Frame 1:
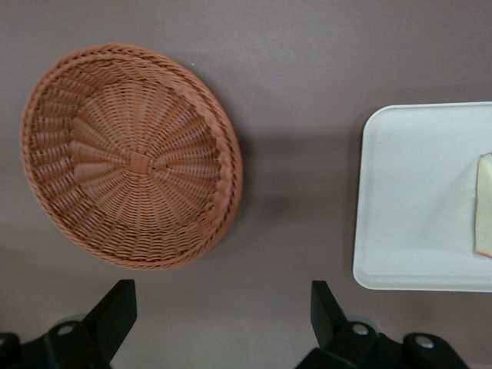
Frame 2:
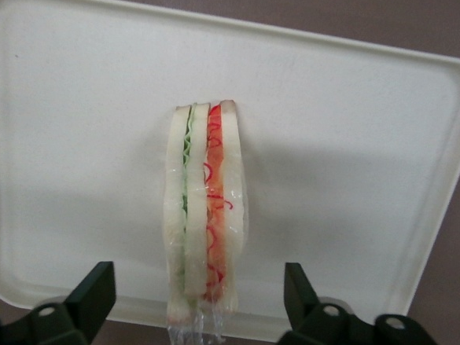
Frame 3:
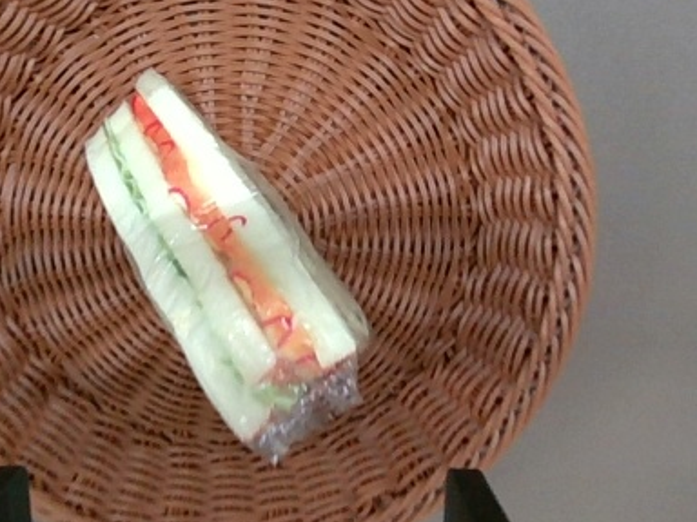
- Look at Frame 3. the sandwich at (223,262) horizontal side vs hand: left
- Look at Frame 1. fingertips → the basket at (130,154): 12.0 in
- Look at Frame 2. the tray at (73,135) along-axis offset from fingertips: 3.6 in
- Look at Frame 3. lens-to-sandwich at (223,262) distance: 9.3 in
